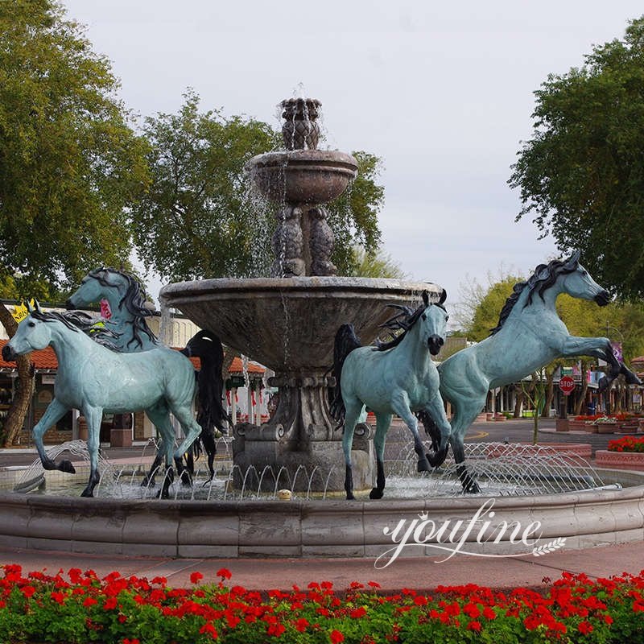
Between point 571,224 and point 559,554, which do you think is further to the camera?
point 571,224

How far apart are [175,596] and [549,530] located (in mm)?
3992

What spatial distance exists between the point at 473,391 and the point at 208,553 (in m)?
4.20

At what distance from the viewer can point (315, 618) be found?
6.02m

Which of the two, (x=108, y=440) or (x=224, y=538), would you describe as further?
(x=108, y=440)

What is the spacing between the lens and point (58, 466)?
10930mm

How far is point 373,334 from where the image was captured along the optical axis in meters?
13.0

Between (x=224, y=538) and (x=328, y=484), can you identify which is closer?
(x=224, y=538)

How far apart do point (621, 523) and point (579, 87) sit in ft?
85.8

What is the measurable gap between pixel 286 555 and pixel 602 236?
85.6 feet

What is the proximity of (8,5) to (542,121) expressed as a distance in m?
17.9

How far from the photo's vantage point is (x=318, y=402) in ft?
42.5

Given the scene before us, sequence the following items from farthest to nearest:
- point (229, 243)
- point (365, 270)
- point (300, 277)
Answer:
point (365, 270) > point (229, 243) > point (300, 277)

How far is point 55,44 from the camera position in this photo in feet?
104

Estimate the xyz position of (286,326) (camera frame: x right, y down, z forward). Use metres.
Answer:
(-0.42, 0.05, 11.99)

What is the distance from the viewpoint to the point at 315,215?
14016 millimetres

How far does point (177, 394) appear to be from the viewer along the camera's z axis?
11328mm

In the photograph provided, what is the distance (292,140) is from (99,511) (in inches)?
263

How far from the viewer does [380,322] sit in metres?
12.5

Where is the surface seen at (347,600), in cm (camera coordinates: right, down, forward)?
(16, 179, 651)

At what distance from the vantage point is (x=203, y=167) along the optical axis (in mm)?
43000

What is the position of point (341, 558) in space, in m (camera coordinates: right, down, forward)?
(0.17, 2.02, 8.67)

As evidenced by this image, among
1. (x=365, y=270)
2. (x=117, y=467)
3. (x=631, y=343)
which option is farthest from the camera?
(x=631, y=343)
